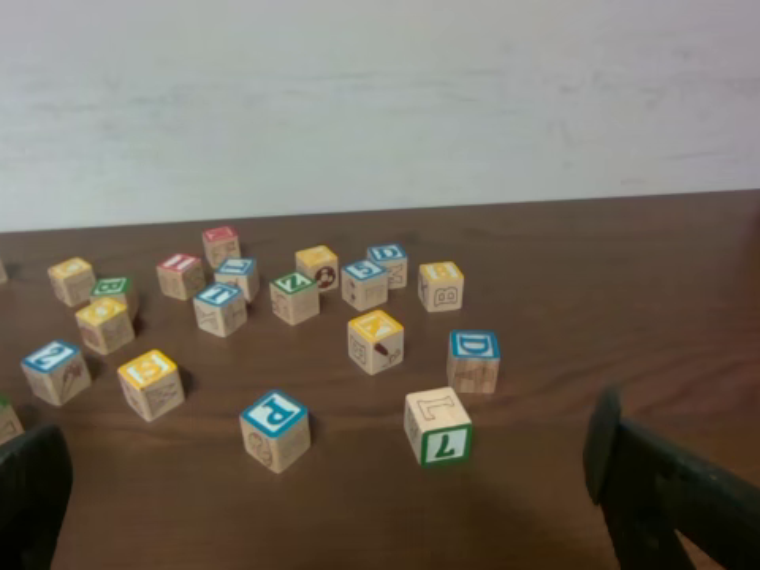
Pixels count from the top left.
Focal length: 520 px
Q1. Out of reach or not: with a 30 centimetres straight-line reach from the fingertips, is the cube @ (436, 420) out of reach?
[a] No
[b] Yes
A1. [a]

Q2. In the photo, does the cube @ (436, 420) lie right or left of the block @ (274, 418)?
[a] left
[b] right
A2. [b]

